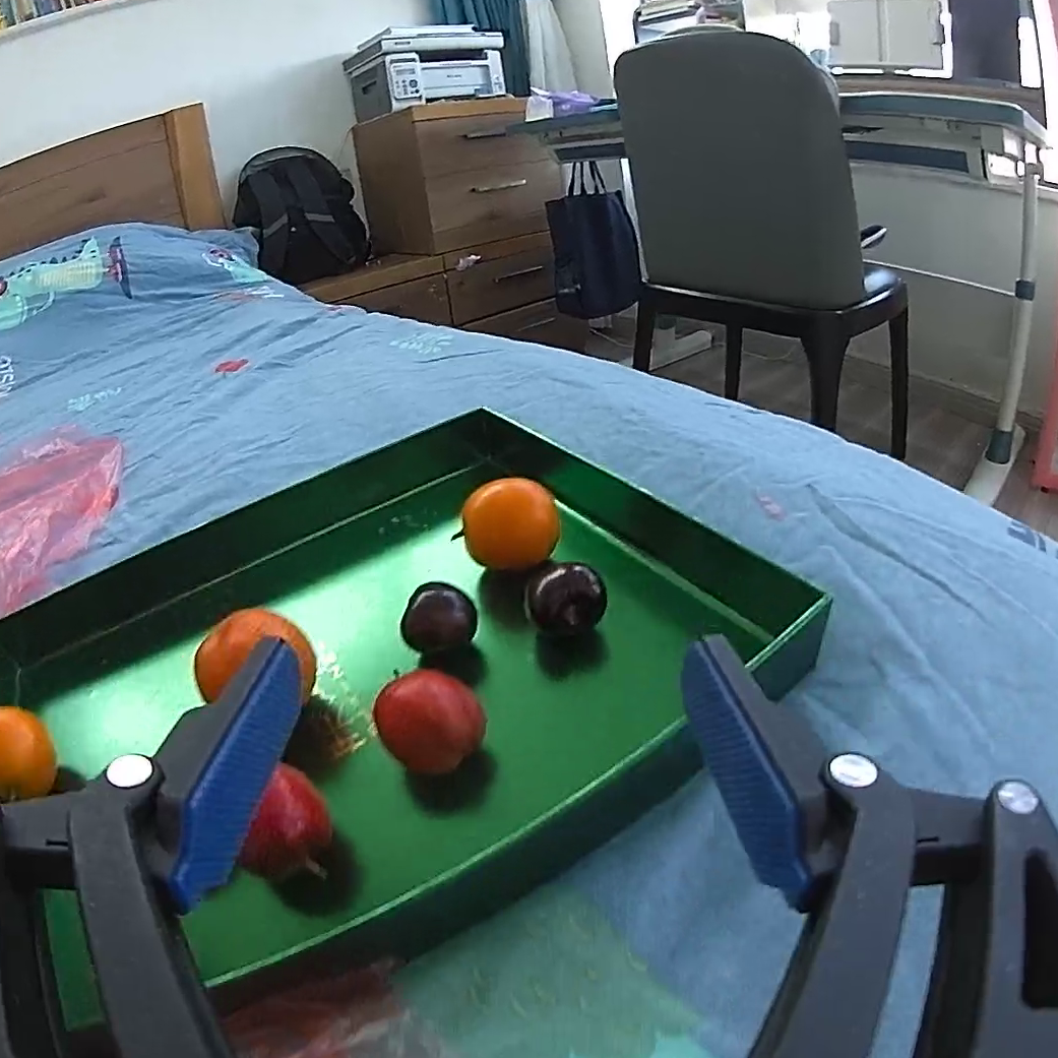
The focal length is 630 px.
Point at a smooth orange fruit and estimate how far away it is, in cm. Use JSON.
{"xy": [511, 517], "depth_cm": 25.0}
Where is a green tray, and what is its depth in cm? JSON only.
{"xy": [590, 743], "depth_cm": 18.6}
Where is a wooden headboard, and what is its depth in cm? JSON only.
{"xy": [150, 169], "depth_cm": 136.9}
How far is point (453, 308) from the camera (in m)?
1.680
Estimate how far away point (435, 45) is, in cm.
148.0
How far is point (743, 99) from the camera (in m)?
0.739
